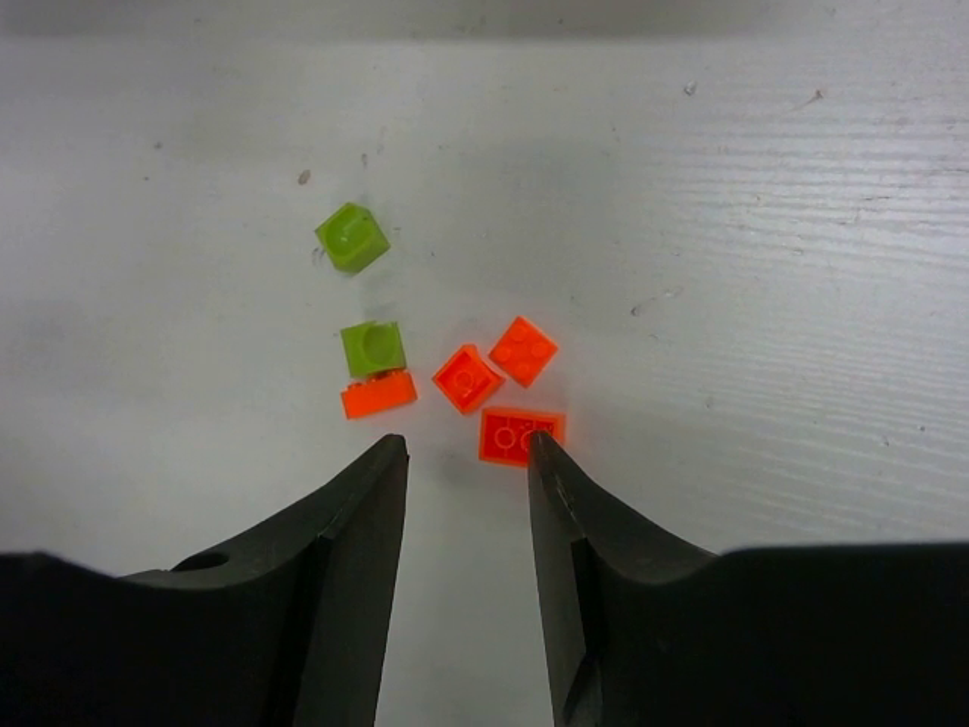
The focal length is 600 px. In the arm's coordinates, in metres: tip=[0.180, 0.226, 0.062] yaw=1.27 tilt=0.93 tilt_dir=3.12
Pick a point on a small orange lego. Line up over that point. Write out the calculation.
Small orange lego: pixel (465, 379)
Going straight down, the gripper lands at: (506, 432)
Offset right in the picture ≈ -0.015 m
Offset up in the picture ≈ 0.016 m
Picture right, in the arm's axes = (cos(yaw), sin(yaw)) = (cos(1.27), sin(1.27)) = (0.296, 0.955)
Picture up, in the arm's axes = (-sin(yaw), cos(yaw)) = (-0.955, 0.296)
Move = offset right · picture right + offset up · picture up = -0.015 · (0.296, 0.955) + 0.016 · (-0.955, 0.296) = (-0.020, -0.010) m
Target = tip + move = (0.180, 0.226) + (-0.020, -0.010) = (0.160, 0.216) m
Distance to move = √((-0.020)² + (-0.010)²) = 0.022 m
Already lined up (within 0.02 m)? 0.022 ≥ 0.02, so no
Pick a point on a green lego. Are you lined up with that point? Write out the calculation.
Green lego: pixel (352, 238)
Going straight down, the gripper lands at: (506, 432)
Offset right in the picture ≈ -0.051 m
Offset up in the picture ≈ 0.062 m
Picture right, in the arm's axes = (cos(yaw), sin(yaw)) = (cos(1.27), sin(1.27)) = (0.296, 0.955)
Picture up, in the arm's axes = (-sin(yaw), cos(yaw)) = (-0.955, 0.296)
Move = offset right · picture right + offset up · picture up = -0.051 · (0.296, 0.955) + 0.062 · (-0.955, 0.296) = (-0.074, -0.030) m
Target = tip + move = (0.180, 0.226) + (-0.074, -0.030) = (0.106, 0.196) m
Distance to move = √((-0.074)² + (-0.030)²) = 0.080 m
Lined up (within 0.02 m)? 0.080 ≥ 0.02, so no
